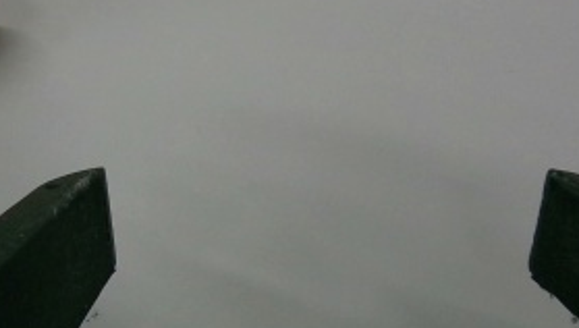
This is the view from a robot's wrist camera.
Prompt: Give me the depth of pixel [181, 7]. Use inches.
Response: 8.2 inches

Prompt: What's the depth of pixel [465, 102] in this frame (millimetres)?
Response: 169 millimetres

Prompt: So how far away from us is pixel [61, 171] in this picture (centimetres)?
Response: 14.5 centimetres

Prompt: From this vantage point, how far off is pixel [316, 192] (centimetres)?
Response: 14.2 centimetres

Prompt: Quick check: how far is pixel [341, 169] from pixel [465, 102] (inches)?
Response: 2.3 inches

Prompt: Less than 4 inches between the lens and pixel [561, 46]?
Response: no

